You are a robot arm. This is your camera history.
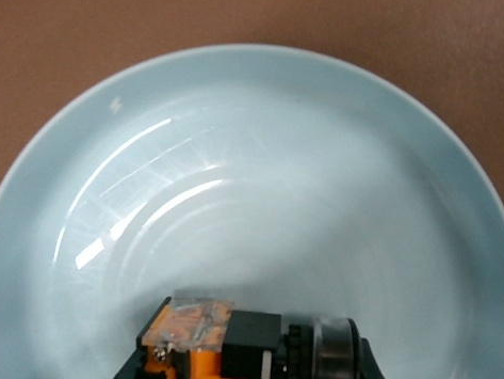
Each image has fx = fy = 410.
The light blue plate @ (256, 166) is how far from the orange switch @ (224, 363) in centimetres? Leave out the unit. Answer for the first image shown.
6.4
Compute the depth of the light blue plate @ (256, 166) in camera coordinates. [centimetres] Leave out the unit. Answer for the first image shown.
14.3
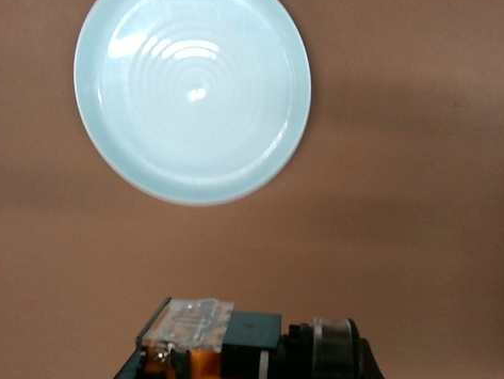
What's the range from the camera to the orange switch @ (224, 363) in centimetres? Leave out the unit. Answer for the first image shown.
11.5
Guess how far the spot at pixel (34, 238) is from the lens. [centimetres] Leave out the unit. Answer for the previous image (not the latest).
14.6
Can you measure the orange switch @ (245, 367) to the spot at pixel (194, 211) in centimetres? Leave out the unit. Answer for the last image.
27.1
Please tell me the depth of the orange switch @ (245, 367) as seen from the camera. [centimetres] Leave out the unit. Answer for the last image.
11.3
